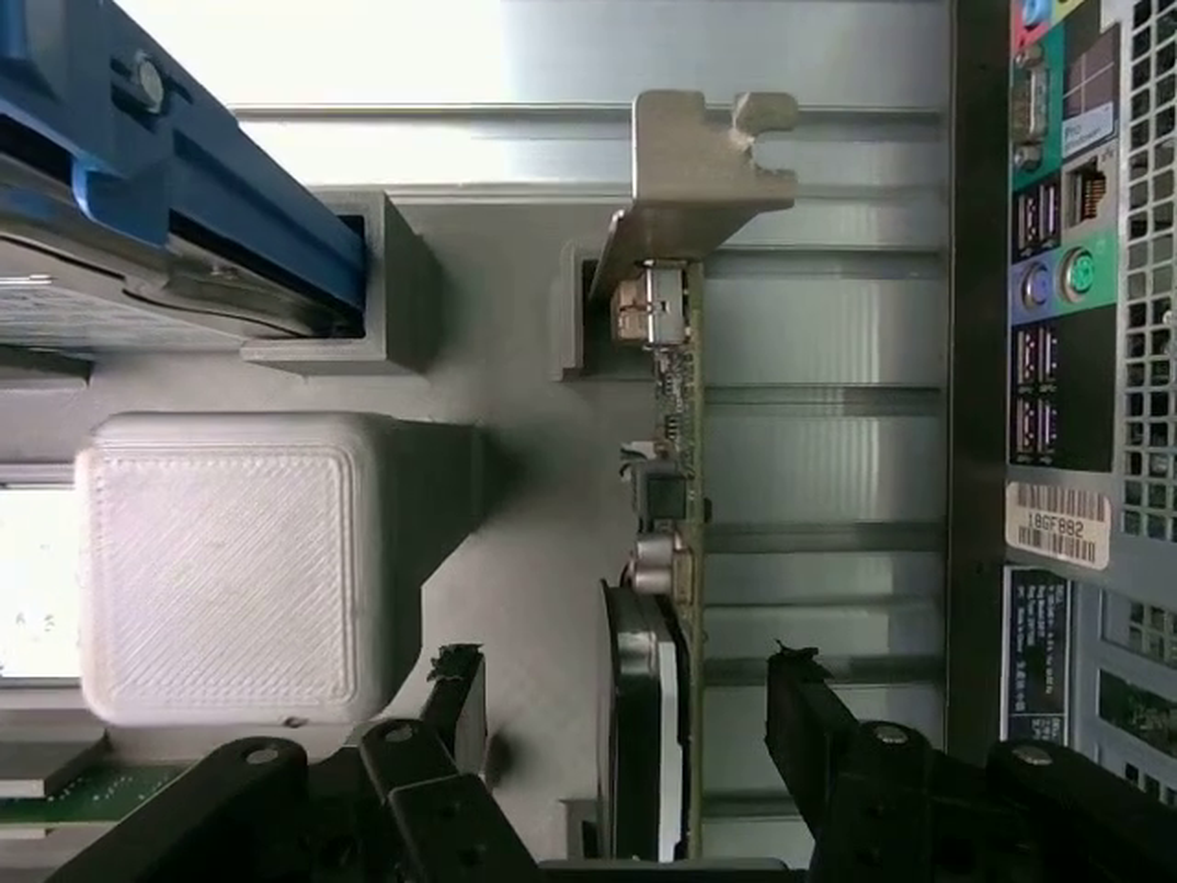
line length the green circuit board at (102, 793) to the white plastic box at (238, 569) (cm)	17.5
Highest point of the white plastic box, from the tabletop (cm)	14.2
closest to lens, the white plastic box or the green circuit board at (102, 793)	white plastic box
